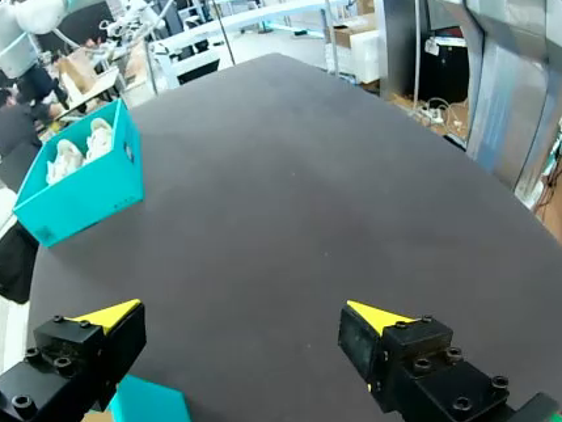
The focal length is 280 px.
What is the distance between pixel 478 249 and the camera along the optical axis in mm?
349

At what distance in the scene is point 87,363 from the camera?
0.056 metres

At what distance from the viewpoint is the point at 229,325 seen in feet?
1.130

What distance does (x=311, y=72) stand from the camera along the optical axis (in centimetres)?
85.7

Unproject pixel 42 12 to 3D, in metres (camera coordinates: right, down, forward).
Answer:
(-0.468, -0.408, 0.288)

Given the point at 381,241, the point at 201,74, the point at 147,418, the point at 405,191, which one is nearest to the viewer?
the point at 147,418

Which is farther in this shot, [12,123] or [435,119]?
[435,119]

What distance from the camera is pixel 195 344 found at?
0.330 m

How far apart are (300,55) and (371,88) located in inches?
61.19

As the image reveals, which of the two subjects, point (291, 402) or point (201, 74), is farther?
point (201, 74)

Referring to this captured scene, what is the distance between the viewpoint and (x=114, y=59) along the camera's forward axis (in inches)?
112.32

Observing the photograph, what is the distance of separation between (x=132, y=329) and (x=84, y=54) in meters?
2.590

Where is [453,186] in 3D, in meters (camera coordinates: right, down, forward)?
(0.322, -0.041, 0.439)

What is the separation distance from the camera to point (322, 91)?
0.749 m

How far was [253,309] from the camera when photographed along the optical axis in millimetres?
356

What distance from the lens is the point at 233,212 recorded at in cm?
48.2

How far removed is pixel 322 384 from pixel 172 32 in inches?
144.71

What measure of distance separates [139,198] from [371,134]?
527mm

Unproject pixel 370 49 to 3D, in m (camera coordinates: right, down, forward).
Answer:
(0.743, -1.251, 1.841)

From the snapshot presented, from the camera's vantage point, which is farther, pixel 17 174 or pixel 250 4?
pixel 250 4

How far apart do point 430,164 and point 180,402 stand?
0.568m

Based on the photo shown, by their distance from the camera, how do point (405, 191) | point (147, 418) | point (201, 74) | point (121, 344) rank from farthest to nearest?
point (201, 74) > point (405, 191) > point (147, 418) > point (121, 344)

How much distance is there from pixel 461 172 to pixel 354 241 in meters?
0.279
